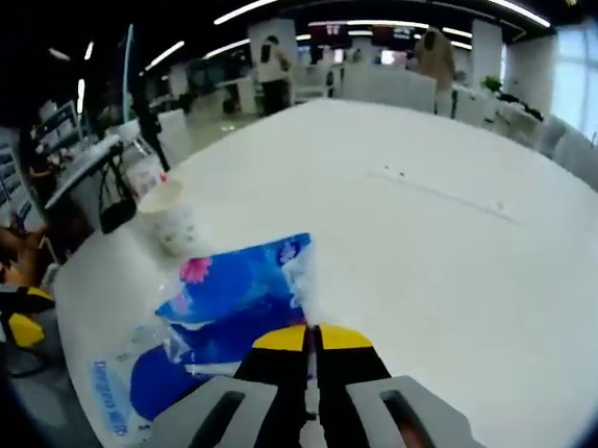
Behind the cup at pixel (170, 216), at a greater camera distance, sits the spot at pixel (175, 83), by 3.161 m.
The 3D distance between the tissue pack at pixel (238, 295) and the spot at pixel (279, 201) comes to 0.201 m.
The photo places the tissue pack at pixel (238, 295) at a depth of 0.142 m.
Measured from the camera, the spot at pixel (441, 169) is 0.354 m away.
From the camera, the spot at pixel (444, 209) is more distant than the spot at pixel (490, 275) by 0.091 m.
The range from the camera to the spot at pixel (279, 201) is 0.325 m.
